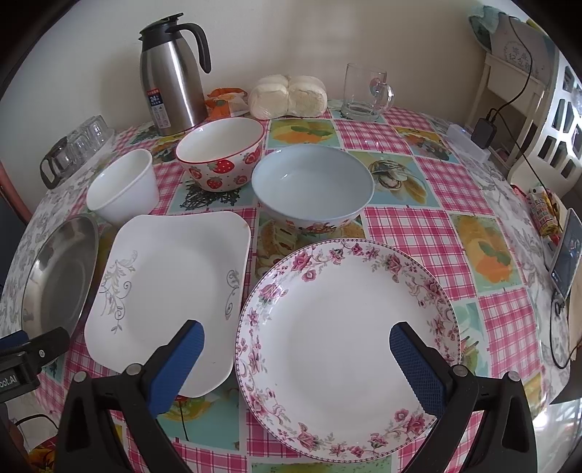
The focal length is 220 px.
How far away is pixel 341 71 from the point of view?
0.406 metres

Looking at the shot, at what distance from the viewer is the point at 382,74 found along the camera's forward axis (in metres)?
0.286

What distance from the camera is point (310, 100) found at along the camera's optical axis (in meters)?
0.336

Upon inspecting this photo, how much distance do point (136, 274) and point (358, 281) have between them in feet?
0.748

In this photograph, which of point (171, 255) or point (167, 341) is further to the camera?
point (171, 255)

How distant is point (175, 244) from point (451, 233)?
0.323m

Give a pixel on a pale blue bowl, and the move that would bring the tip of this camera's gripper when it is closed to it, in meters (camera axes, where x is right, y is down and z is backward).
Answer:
(313,186), offset (0.018, -0.111, -0.099)

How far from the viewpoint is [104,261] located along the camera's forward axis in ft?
0.700

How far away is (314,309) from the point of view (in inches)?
7.19

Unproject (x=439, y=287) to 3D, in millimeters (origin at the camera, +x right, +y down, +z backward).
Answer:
(125, 27, -163)

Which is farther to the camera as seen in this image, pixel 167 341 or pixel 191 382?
pixel 167 341

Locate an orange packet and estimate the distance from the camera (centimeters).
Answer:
[224, 100], 35.2 centimeters

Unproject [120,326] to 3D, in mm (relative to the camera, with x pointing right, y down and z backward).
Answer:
(-172, 69, -163)

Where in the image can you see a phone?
[566,255]

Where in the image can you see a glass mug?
[366,93]

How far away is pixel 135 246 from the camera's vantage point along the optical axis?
20.2 centimetres

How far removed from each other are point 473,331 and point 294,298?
0.191m

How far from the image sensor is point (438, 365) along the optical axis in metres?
0.064

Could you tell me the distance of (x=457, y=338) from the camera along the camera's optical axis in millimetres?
140

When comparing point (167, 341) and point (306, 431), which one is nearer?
point (306, 431)

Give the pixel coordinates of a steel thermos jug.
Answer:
(173, 80)

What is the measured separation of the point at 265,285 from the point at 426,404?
0.449 feet
